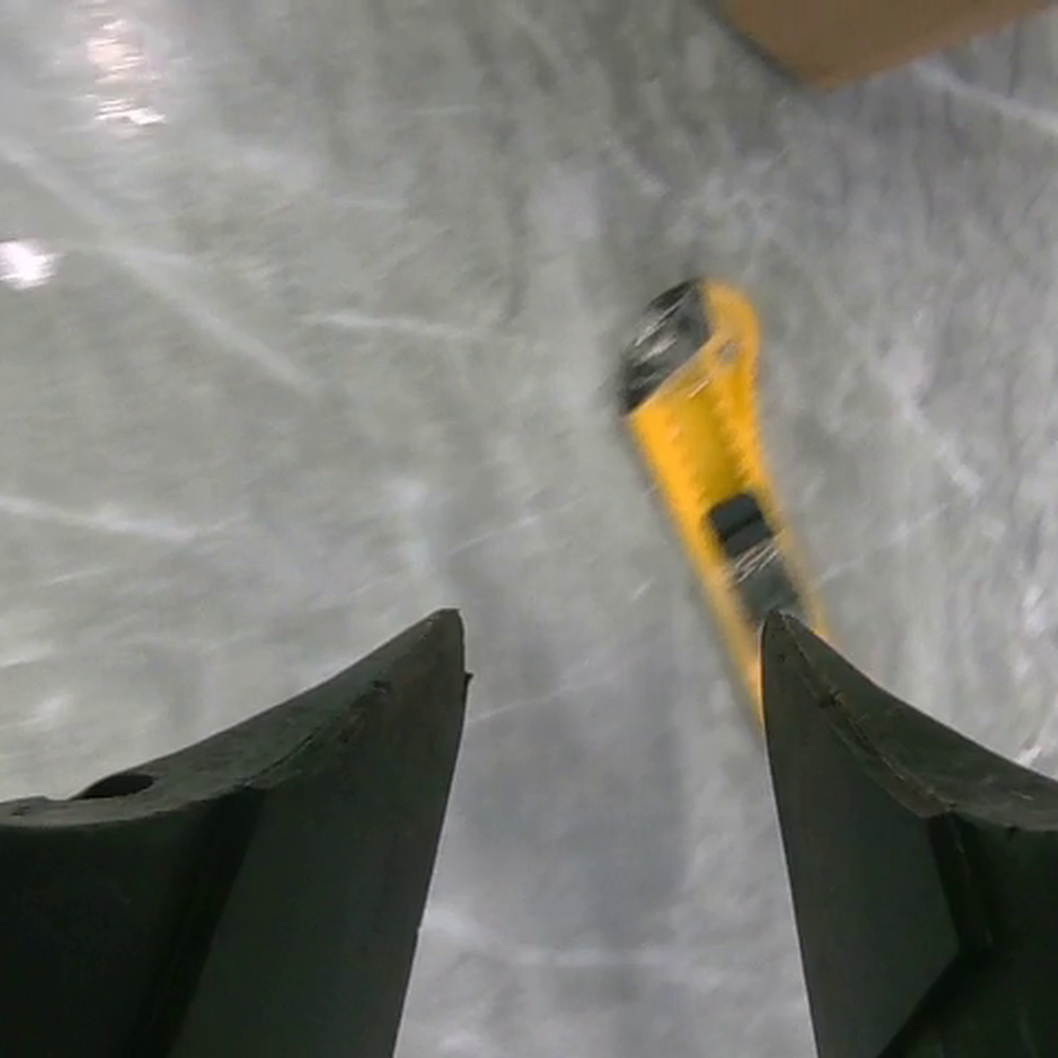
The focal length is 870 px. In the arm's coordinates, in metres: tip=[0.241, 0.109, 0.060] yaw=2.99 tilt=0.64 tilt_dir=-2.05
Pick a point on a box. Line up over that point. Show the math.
Box: pixel (832, 42)
Going straight down, the gripper lands at: (568, 547)
Error right in the image: about 0.046 m
Error up in the image: about 0.099 m
Image right, in the arm's axes = (cos(yaw), sin(yaw)) = (cos(2.99), sin(2.99)) = (-0.989, 0.151)
Image up, in the arm's axes = (-sin(yaw), cos(yaw)) = (-0.151, -0.989)
Move = error right * image right + error up * image up = 0.046 * (-0.989, 0.151) + 0.099 * (-0.151, -0.989) = (-0.060, -0.091) m
Goal = tip + move = (0.241, 0.109) + (-0.060, -0.091) = (0.181, 0.018) m
Distance to move = sqrt((-0.060)^2 + (-0.091)^2) = 0.109 m
Lined up before moving (within 0.02 m)? 0.109 >= 0.02, so no
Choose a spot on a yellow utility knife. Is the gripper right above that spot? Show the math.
Yellow utility knife: pixel (691, 358)
Going straight down, the gripper lands at: (568, 547)
Error right in the image: about 0.025 m
Error up in the image: about 0.042 m
Image right, in the arm's axes = (cos(yaw), sin(yaw)) = (cos(2.99), sin(2.99)) = (-0.989, 0.151)
Image up, in the arm's axes = (-sin(yaw), cos(yaw)) = (-0.151, -0.989)
Move = error right * image right + error up * image up = 0.025 * (-0.989, 0.151) + 0.042 * (-0.151, -0.989) = (-0.031, -0.038) m
Goal = tip + move = (0.241, 0.109) + (-0.031, -0.038) = (0.210, 0.071) m
Distance to move = sqrt((-0.031)^2 + (-0.038)^2) = 0.049 m
Lined up (within 0.02 m)? 0.049 >= 0.02, so no
